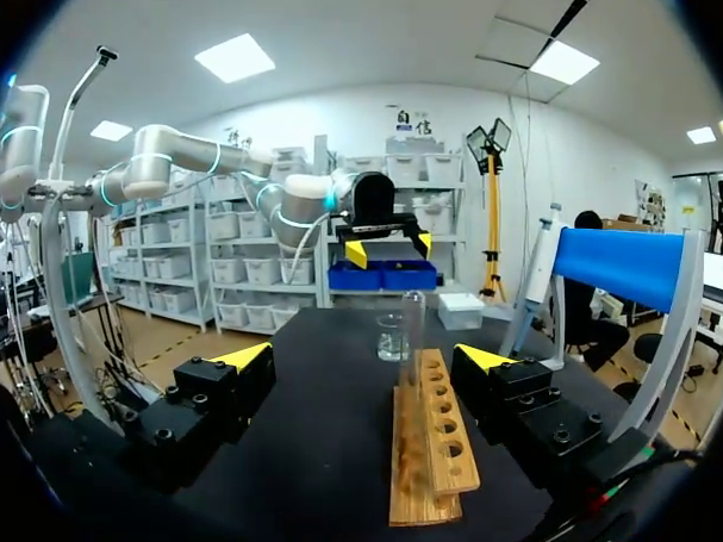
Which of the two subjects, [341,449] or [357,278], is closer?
[341,449]

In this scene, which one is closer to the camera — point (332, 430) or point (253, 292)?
point (332, 430)

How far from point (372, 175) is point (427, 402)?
0.325 metres

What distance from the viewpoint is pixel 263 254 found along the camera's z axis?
2529mm

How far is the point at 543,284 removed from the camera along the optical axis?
0.928 ft

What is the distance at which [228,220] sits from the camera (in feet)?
6.556

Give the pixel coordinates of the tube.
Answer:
(413, 326)

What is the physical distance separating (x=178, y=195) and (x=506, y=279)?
3.576m

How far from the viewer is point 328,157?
2.079 metres

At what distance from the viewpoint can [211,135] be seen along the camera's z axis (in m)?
2.452

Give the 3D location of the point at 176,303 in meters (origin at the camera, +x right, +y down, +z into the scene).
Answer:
(-2.113, 0.395, 2.300)

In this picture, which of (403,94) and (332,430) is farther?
(403,94)

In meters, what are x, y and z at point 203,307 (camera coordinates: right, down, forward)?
(-1.706, 0.416, 2.308)

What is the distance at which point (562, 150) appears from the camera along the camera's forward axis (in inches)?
78.49

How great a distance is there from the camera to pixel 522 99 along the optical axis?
6.427 ft

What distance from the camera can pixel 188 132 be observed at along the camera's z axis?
2.484 metres

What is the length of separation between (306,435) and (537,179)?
2.956m

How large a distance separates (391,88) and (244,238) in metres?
2.140
